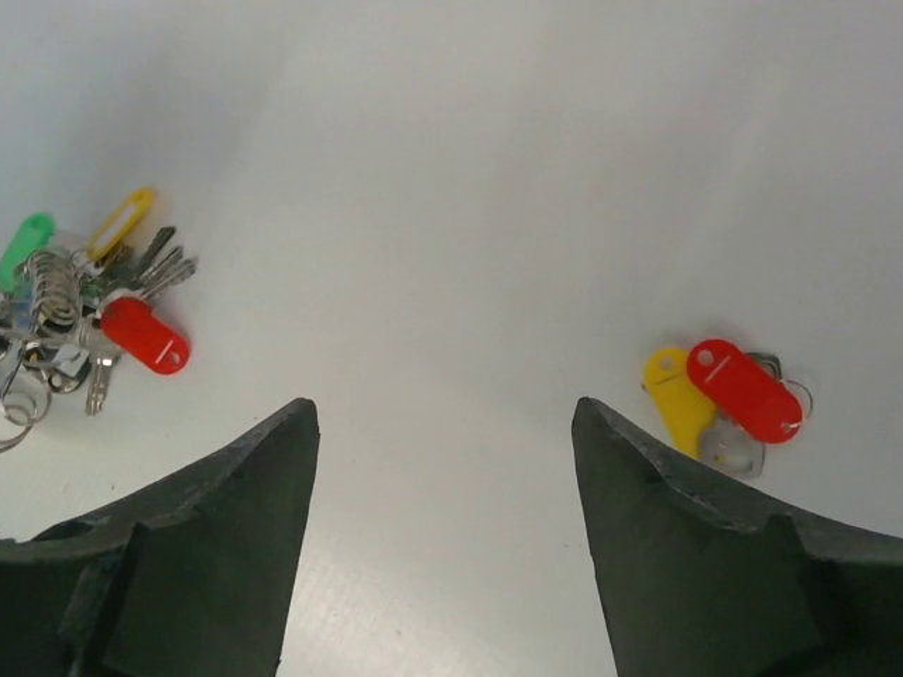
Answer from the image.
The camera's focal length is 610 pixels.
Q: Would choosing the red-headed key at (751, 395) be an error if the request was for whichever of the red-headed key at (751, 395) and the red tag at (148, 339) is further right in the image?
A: no
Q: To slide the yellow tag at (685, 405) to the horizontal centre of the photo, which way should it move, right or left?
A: left
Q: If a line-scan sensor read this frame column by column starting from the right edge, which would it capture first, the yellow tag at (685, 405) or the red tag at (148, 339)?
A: the yellow tag
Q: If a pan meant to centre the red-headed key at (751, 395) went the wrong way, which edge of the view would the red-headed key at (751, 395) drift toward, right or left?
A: right
